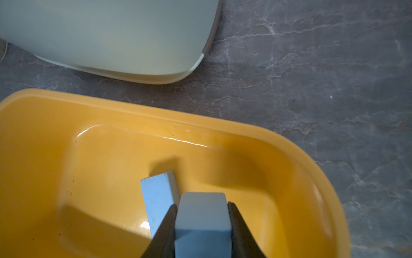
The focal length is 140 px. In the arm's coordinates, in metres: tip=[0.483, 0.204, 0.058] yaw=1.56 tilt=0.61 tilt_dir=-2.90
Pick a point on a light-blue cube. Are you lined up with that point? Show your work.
Light-blue cube: pixel (201, 223)
Going straight down, the gripper lands at: (202, 210)
Error right in the image ≈ 0.003 m
Error up in the image ≈ 0.002 m
Image right, in the arm's axes = (cos(yaw), sin(yaw)) = (cos(1.56), sin(1.56)) = (0.011, 1.000)
Image up, in the arm's axes = (-sin(yaw), cos(yaw)) = (-1.000, 0.011)
Move = error right × image right + error up × image up = 0.003 × (0.011, 1.000) + 0.002 × (-1.000, 0.011) = (-0.002, 0.003) m
New position = tip + move = (0.483, 0.204) + (-0.002, 0.003) = (0.481, 0.207) m
Length of the move = √((-0.002)² + 0.003²) = 0.004 m
Lined up (within 0.02 m)? 0.004 < 0.02, so yes
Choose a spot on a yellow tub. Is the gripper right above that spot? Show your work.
Yellow tub: pixel (155, 114)
Going straight down, the gripper lands at: (202, 210)
Error right in the image ≈ -0.024 m
Error up in the image ≈ 0.056 m
Image right, in the arm's axes = (cos(yaw), sin(yaw)) = (cos(1.56), sin(1.56)) = (0.011, 1.000)
Image up, in the arm's axes = (-sin(yaw), cos(yaw)) = (-1.000, 0.011)
Move = error right × image right + error up × image up = -0.024 × (0.011, 1.000) + 0.056 × (-1.000, 0.011) = (-0.056, -0.023) m
New position = tip + move = (0.483, 0.204) + (-0.056, -0.023) = (0.427, 0.181) m
Length of the move = √((-0.056)² + (-0.023)²) = 0.061 m
Lined up (within 0.02 m)? 0.061 ≥ 0.02, so no
